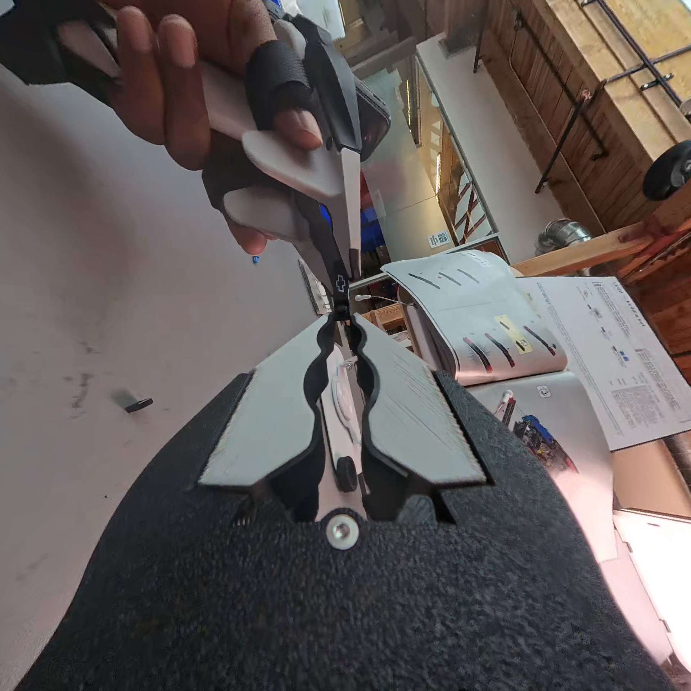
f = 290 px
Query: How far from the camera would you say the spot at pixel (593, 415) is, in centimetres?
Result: 38.6 centimetres
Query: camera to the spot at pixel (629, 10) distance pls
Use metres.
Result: 2.785 metres
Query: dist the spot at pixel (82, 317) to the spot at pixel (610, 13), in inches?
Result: 191.9 inches
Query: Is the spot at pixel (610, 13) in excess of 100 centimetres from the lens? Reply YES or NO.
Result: YES
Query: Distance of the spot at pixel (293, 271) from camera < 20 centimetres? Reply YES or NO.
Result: NO
